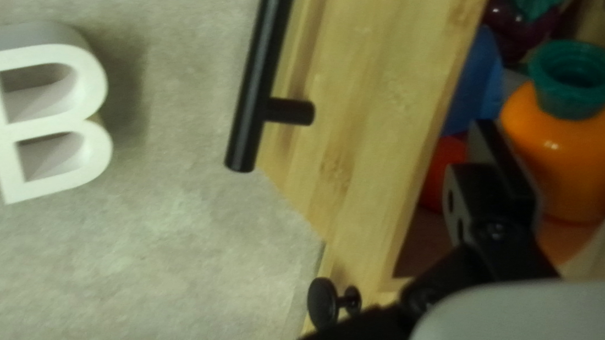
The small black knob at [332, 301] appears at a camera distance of 335 millimetres.
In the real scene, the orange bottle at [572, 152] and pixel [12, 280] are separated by 276 millimetres, point to point.
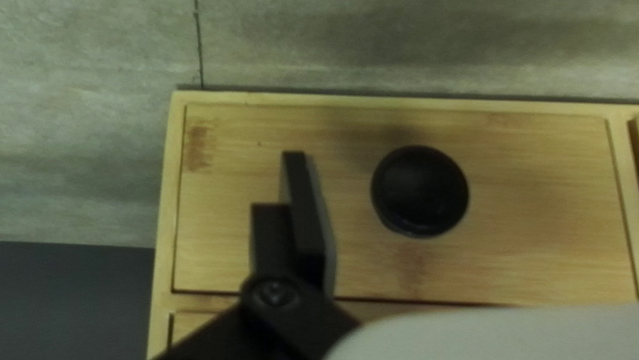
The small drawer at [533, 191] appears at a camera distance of 240 millimetres.
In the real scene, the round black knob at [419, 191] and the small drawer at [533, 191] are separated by 51 millimetres, point to point.
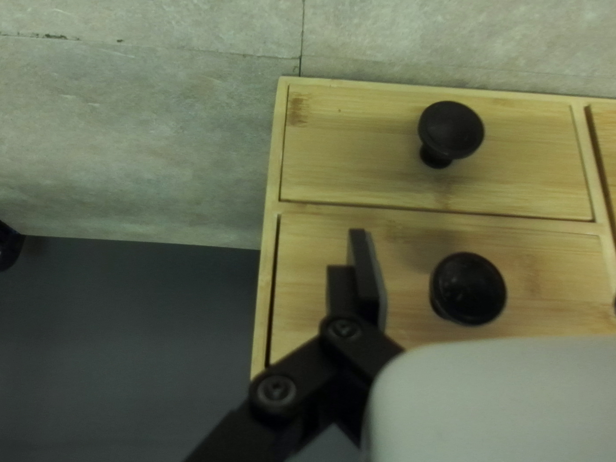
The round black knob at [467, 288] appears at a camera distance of 177 millimetres.
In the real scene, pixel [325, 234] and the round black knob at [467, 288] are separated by 64 millimetres, point to point.
